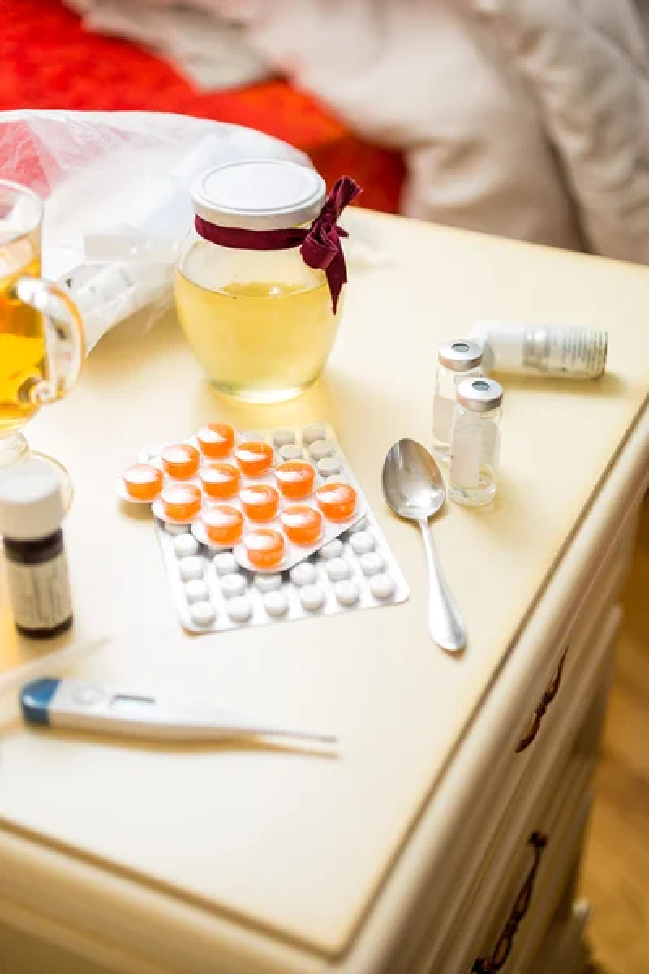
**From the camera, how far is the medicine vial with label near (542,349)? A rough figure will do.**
886 mm

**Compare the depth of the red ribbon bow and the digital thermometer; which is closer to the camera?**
the digital thermometer

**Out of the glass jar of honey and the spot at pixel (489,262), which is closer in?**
the glass jar of honey

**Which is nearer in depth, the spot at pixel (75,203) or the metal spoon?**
the metal spoon

